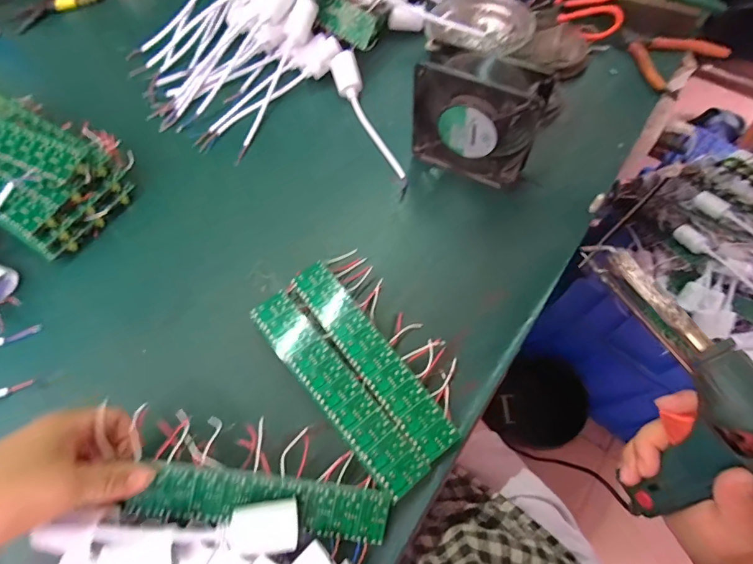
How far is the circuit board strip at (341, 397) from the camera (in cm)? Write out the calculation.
Edges: (266, 299), (413, 487)
Physical span ≈ 20.5 cm
Apparent span = sqrt((413 - 266)^2 + (487 - 299)^2) = 239 px
Focal length ≈ 420 px
Depth = focal length * physical span / apparent span = 420 * 20.5 / 239 = 36.0 cm
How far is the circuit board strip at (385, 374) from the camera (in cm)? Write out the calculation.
Edges: (303, 271), (447, 450)
Physical span ≈ 20.5 cm
Apparent span = sqrt((447 - 303)^2 + (450 - 271)^2) = 230 px
Depth = focal length * physical span / apparent span = 420 * 20.5 / 230 = 37.4 cm
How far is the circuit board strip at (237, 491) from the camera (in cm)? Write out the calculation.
Edges: (131, 497), (385, 526)
Physical span ≈ 18.6 cm
Apparent span = sqrt((385 - 131)^2 + (526 - 497)^2) = 256 px
Depth = focal length * physical span / apparent span = 420 * 18.6 / 256 = 30.5 cm
